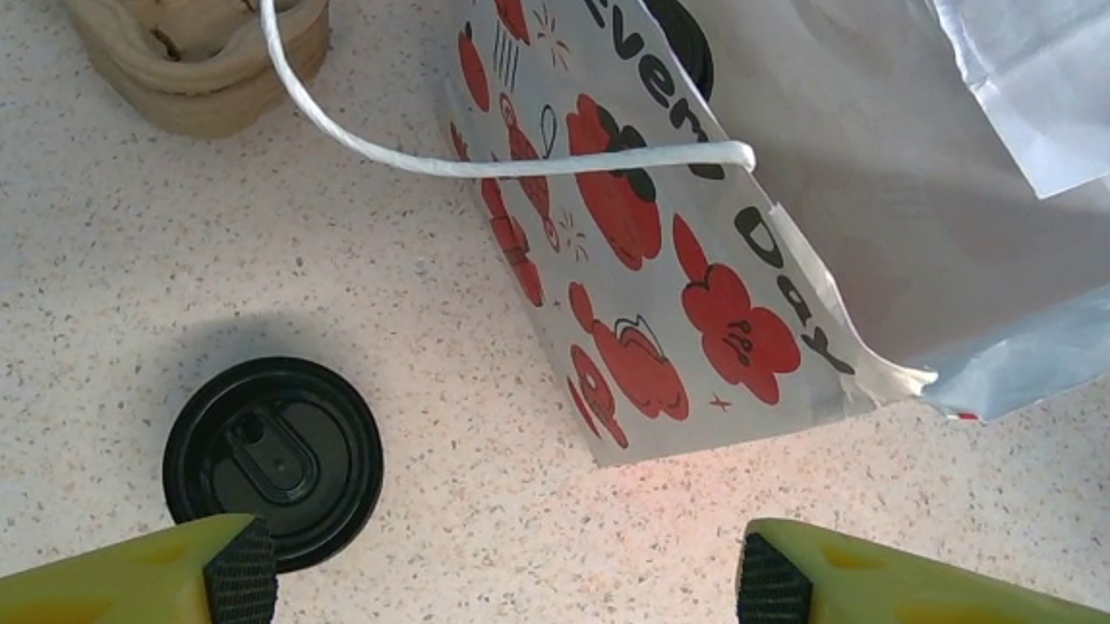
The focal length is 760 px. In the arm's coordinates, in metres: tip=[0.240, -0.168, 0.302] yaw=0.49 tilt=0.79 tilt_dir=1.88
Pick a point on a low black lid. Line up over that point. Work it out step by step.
Low black lid: at (273, 443)
Where the gripper would land: (398, 523)
Gap right in the image ~ -0.057 m
Gap up in the image ~ 0.033 m
Image right, in the arm's axes = (cos(yaw), sin(yaw)) = (cos(0.49), sin(0.49)) = (0.882, 0.471)
Image up, in the arm's axes = (-sin(yaw), cos(yaw)) = (-0.471, 0.882)
Move = gap right * image right + gap up * image up = -0.057 * (0.882, 0.471) + 0.033 * (-0.471, 0.882) = (-0.066, 0.002) m
New position = tip + move = (0.240, -0.168) + (-0.066, 0.002) = (0.174, -0.166) m
Length of the move = sqrt((-0.066)**2 + 0.002**2) = 0.066 m
Lined up before moving (within 0.02 m)? 0.066 >= 0.02, so no
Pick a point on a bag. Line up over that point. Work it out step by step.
Bag: at (699, 327)
Where the gripper would land: (398, 523)
Gap right in the image ~ 0.075 m
Gap up in the image ~ 0.055 m
Image right, in the arm's axes = (cos(yaw), sin(yaw)) = (cos(0.49), sin(0.49)) = (0.882, 0.471)
Image up, in the arm's axes = (-sin(yaw), cos(yaw)) = (-0.471, 0.882)
Move = gap right * image right + gap up * image up = 0.075 * (0.882, 0.471) + 0.055 * (-0.471, 0.882) = (0.040, 0.084) m
New position = tip + move = (0.240, -0.168) + (0.040, 0.084) = (0.280, -0.084) m
Length of the move = sqrt(0.040**2 + 0.084**2) = 0.093 m
Lined up before moving (within 0.02 m)? 0.093 >= 0.02, so no
